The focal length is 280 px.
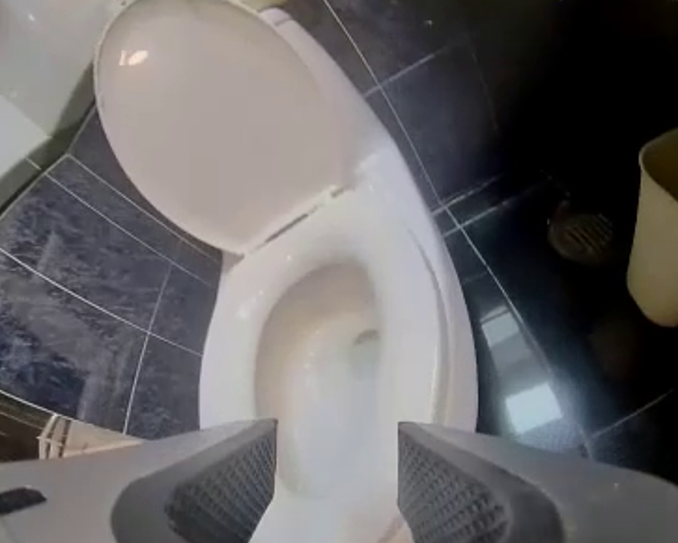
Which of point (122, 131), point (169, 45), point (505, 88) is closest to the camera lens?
point (169, 45)

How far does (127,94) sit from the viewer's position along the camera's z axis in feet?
1.141

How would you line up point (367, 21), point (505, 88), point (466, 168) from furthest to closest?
1. point (466, 168)
2. point (505, 88)
3. point (367, 21)

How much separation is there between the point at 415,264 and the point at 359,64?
0.506 metres

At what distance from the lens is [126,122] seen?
37.0 centimetres

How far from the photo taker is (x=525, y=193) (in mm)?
695

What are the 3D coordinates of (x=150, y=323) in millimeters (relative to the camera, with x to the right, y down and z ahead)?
(-447, 121, 590)

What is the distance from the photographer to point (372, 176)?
0.442 meters

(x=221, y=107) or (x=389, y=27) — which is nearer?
(x=221, y=107)

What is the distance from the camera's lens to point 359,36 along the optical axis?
493 millimetres

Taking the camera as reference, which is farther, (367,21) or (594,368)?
(367,21)

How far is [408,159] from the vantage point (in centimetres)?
72.1

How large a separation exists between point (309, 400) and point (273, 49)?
54.4 cm

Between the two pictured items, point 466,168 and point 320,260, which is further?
point 466,168

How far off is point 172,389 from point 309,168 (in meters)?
0.558

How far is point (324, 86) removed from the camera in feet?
1.179

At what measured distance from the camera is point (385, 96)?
0.592 meters

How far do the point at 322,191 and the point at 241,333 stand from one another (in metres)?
0.258

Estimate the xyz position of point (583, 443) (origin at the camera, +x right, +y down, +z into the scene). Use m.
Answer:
(0.434, 0.300, 0.354)

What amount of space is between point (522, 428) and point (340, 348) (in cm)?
38.4

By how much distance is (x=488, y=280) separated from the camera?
0.638 m

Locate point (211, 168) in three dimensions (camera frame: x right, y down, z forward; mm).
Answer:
(-208, -170, 430)

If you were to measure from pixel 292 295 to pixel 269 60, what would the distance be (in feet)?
1.176
